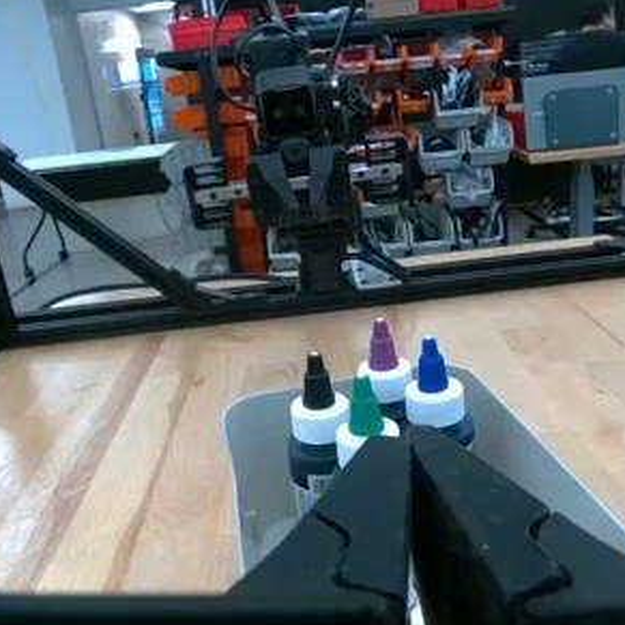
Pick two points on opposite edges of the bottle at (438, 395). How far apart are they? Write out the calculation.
Physical span ≈ 2.8 cm
Edge pixels: (406, 405), (463, 388)
Span in pixels = √((463 - 406)² + (405 - 388)²) = 59 px
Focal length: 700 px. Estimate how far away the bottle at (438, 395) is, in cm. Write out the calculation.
Depth = focal length · physical span / span in pixels = 700 · 2.8 / 59 = 33.2 cm
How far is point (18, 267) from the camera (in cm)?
354.1
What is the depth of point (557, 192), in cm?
255.6
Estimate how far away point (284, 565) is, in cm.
6.3
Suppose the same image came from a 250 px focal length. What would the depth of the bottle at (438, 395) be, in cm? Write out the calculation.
Depth = focal length · physical span / span in pixels = 250 · 2.8 / 59 = 11.9 cm
